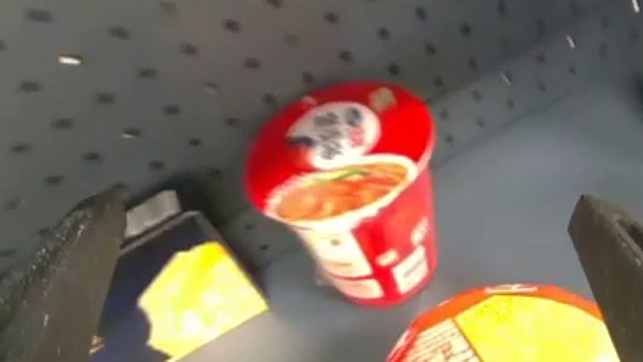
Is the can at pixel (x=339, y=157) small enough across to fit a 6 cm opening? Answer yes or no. no
